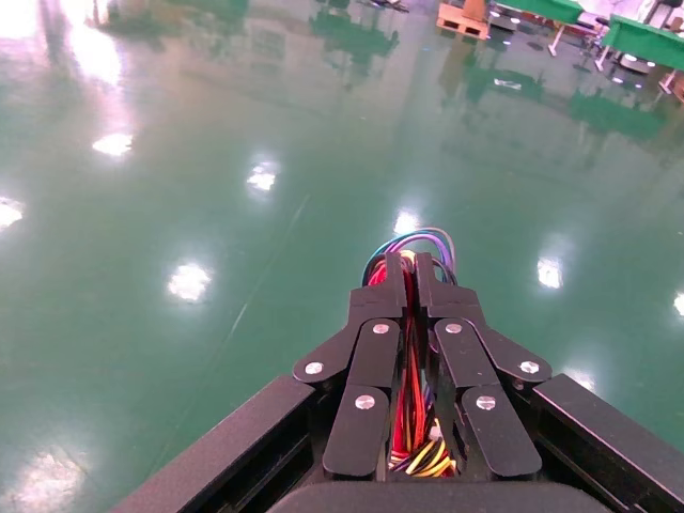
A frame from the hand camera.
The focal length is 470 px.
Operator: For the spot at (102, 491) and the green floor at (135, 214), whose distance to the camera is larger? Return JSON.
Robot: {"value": "green floor at (135, 214)"}
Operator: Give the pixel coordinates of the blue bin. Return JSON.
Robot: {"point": null}
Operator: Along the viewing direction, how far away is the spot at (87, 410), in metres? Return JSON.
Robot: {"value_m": 1.30}
